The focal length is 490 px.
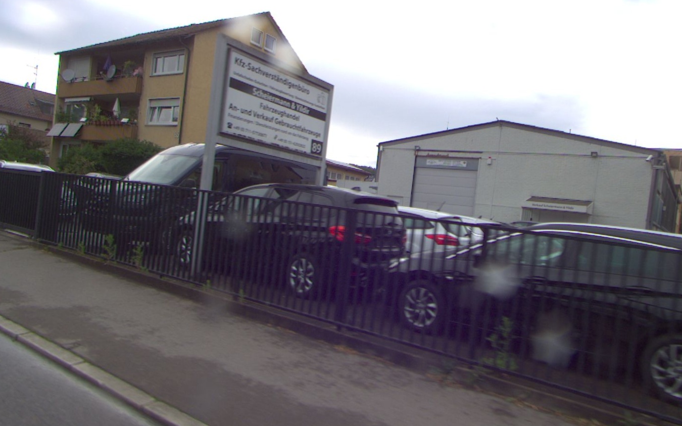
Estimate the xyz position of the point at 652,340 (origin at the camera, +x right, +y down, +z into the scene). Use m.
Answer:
(2.91, 1.14, 4.29)

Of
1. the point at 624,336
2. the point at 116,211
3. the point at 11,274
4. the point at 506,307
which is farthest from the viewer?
the point at 116,211

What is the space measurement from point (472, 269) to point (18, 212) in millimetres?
10127

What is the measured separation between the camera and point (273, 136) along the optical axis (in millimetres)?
8586

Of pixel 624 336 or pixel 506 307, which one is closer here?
pixel 624 336

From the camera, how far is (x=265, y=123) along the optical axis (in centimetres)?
842

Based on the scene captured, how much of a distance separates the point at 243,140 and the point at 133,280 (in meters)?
2.63

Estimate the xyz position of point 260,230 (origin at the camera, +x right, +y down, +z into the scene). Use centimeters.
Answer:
(-97, 20, 606)

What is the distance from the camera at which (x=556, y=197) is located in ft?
76.7

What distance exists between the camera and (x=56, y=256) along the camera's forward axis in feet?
28.7

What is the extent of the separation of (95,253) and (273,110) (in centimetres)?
412

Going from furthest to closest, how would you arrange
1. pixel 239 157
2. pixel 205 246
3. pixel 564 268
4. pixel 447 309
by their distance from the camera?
1. pixel 239 157
2. pixel 205 246
3. pixel 447 309
4. pixel 564 268

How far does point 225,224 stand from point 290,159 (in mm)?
2848

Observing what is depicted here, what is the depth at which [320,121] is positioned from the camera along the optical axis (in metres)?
9.52

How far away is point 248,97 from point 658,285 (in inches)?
249

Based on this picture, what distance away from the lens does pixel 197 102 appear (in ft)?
91.0

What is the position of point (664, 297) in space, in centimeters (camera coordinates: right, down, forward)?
(244, 61, 347)

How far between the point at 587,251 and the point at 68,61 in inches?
1560

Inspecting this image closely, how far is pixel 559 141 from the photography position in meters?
23.5

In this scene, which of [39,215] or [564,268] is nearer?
[564,268]

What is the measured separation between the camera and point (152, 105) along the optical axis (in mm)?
29646

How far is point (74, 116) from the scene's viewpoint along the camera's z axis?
34.4 meters

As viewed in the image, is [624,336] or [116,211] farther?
[116,211]
